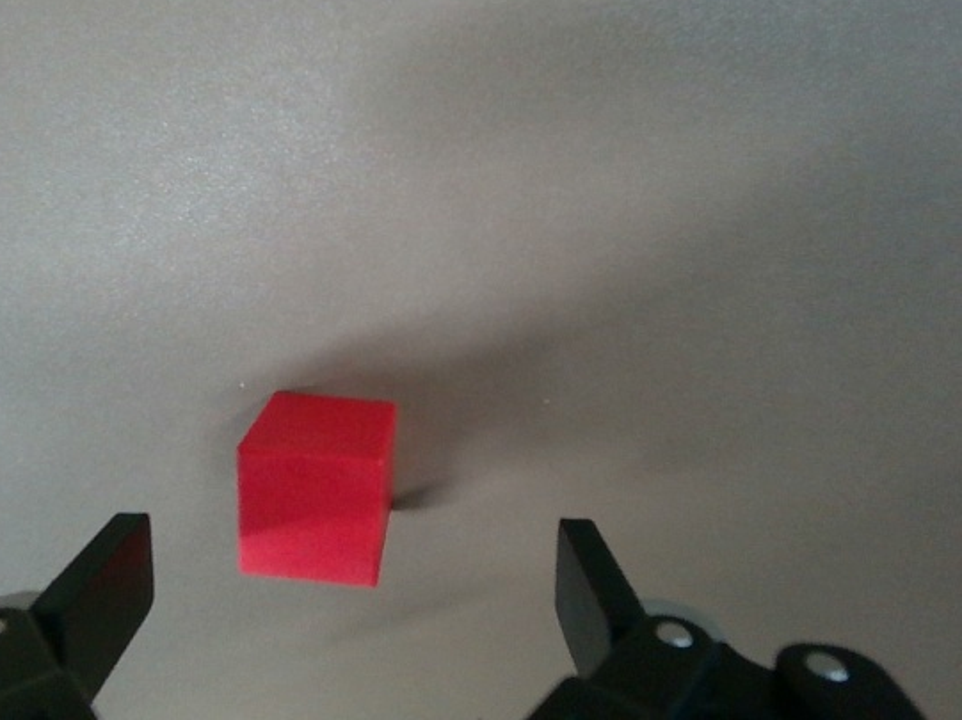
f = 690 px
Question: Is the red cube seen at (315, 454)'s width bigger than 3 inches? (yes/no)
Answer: no

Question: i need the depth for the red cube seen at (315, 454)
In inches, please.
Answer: roughly 7 inches

